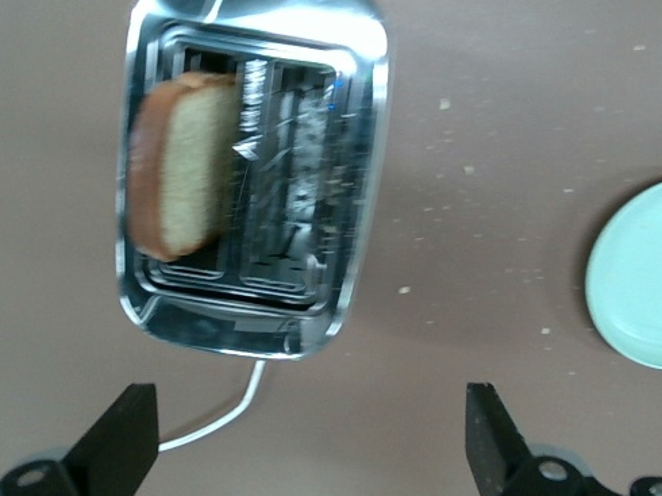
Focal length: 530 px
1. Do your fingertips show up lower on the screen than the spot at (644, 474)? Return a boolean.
False
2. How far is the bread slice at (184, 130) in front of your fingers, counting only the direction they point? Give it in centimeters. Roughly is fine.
13
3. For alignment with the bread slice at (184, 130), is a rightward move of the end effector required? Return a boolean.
False
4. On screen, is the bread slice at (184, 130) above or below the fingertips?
Above
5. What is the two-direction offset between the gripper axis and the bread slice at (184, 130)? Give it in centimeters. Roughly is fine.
8 left / 9 up
